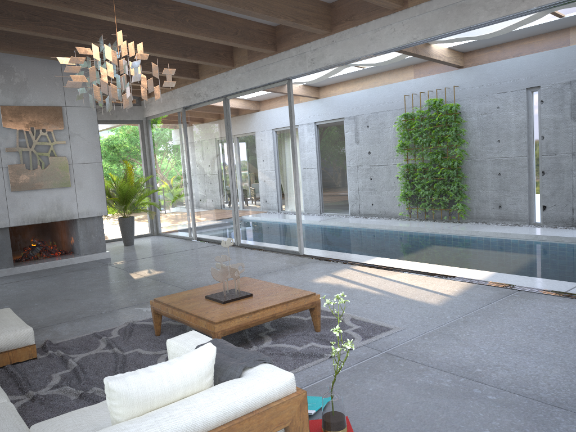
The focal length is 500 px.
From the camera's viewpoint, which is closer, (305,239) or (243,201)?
(243,201)

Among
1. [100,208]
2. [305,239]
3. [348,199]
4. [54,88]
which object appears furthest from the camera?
[348,199]

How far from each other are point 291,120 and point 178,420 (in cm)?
620

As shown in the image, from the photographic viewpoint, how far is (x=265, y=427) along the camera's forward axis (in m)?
2.15

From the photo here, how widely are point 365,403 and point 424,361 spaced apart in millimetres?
742

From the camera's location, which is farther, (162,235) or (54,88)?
(162,235)

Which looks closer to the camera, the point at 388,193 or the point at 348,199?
the point at 388,193

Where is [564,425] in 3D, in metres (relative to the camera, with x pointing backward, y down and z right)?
(-2.61, 1.10, 1.45)

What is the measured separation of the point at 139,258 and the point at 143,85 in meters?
5.62

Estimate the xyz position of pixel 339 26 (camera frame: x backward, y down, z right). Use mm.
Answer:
(-6487, -2469, 669)

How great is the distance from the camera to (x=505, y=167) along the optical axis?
371 inches

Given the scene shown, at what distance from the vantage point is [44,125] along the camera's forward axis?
8188 millimetres

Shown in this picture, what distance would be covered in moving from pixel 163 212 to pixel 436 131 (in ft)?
20.5

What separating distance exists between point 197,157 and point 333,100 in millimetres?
4315

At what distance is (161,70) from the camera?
8845 millimetres

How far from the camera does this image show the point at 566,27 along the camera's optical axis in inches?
330

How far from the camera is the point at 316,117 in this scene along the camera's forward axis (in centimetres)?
1320

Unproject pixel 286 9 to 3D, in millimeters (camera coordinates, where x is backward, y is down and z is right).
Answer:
(-6104, -2523, -24)

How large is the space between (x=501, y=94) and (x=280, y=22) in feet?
16.8

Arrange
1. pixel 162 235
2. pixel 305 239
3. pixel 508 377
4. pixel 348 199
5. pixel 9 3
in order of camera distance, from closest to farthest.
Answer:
pixel 508 377 → pixel 9 3 → pixel 305 239 → pixel 162 235 → pixel 348 199

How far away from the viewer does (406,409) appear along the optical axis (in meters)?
2.89

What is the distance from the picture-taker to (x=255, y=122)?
8.41 meters

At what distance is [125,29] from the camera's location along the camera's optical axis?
23.7 feet
